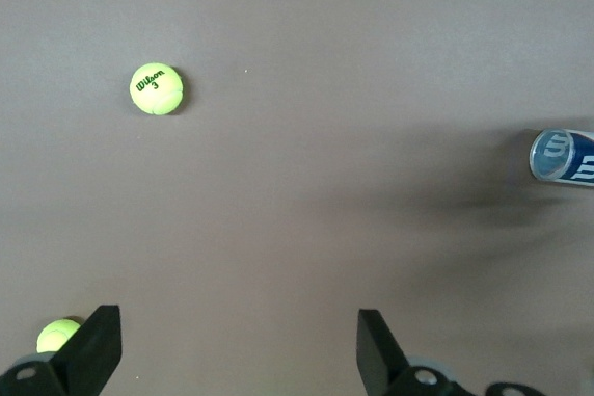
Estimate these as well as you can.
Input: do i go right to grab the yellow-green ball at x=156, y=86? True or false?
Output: false
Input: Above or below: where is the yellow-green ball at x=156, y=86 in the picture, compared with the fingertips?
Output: above
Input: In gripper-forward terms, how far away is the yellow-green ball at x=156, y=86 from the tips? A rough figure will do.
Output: 37 centimeters
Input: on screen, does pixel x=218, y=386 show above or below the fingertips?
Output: below
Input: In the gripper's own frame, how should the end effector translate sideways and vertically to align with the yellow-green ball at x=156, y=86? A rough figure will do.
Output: 13 centimeters left, 15 centimeters up
